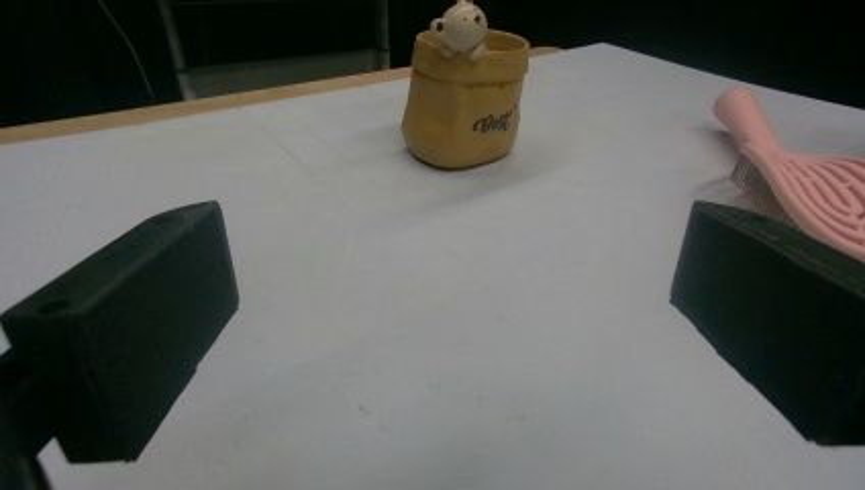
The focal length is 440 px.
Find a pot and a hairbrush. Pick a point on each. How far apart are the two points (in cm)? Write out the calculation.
Pot: at (466, 99), depth: about 27.9 cm
Hairbrush: at (806, 178), depth: about 24.3 cm
Difference in the image plane: about 19.4 cm
Depth difference = 27.9 - 24.3 = 3.6 cm
Straight-line distance = sqrt(difference in the image plane^2 + depth difference^2) = sqrt(19.4^2 + 3.6^2) = 19.7 cm
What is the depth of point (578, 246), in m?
0.245
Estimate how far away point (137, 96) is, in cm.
141.2
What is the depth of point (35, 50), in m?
1.210
